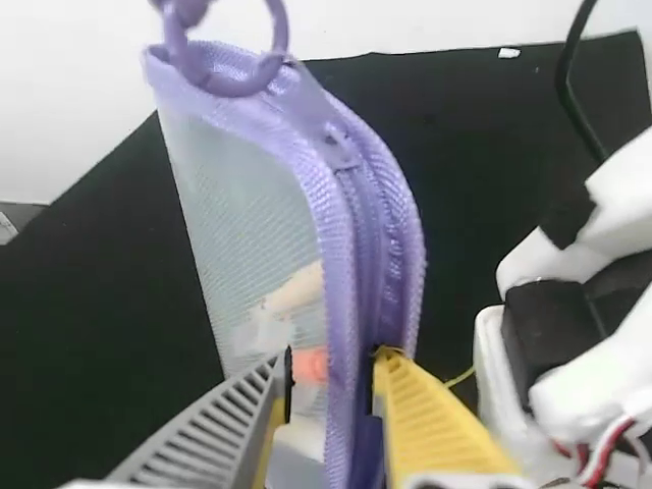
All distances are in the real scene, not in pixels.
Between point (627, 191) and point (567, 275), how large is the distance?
4.0 centimetres

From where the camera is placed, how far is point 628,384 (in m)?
0.13

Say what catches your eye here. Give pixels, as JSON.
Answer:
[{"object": "purple see-through mesh pouch", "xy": [266, 234]}, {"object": "purple ring", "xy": [225, 42]}]

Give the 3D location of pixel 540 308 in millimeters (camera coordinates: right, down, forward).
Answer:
(86, 27, 179)

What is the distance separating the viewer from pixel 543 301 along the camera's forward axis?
7.11 inches

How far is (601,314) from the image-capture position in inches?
6.65

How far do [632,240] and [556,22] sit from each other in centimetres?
38.8

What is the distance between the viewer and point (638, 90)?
0.39 meters

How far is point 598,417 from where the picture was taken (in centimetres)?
14.0

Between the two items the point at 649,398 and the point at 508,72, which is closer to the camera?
the point at 649,398

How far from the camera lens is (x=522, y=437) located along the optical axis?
0.17 metres

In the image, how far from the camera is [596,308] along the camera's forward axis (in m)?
0.17

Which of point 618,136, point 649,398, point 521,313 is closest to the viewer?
point 649,398

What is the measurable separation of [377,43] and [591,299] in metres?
0.43

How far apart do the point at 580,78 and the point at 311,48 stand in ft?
0.97

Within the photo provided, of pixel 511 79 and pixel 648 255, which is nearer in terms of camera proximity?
pixel 648 255

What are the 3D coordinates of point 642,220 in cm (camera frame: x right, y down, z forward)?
(11.3, -0.6, 16.0)

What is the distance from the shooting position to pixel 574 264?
18.4 cm
